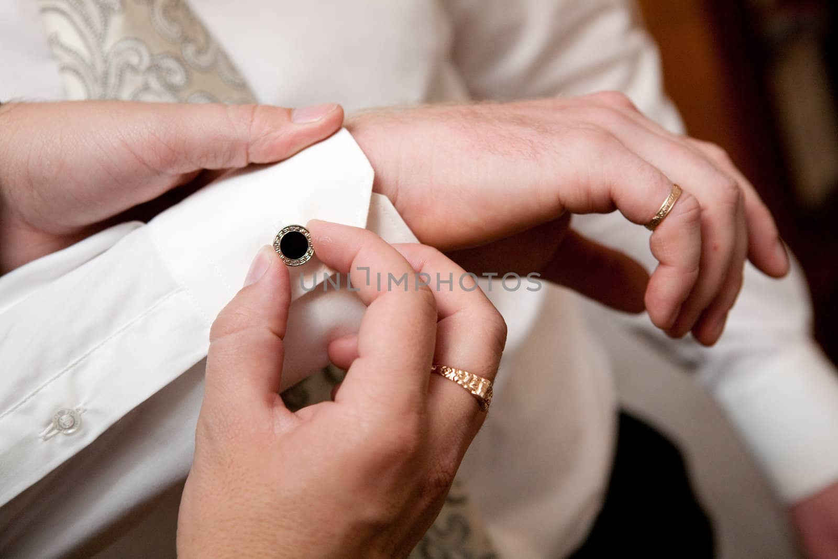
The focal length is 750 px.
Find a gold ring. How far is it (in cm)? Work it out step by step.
Location: (469, 383)
Edges: (435, 364), (491, 397)
Size in pixels = √((491 - 435)² + (397 - 364)²) = 65 px
Real size ≈ 2.0 cm
Depth = focal length · real size / size in pixels = 750 · 2.0 / 65 = 23.1 cm
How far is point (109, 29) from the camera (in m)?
0.303
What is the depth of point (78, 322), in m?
0.249
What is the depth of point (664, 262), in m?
0.282
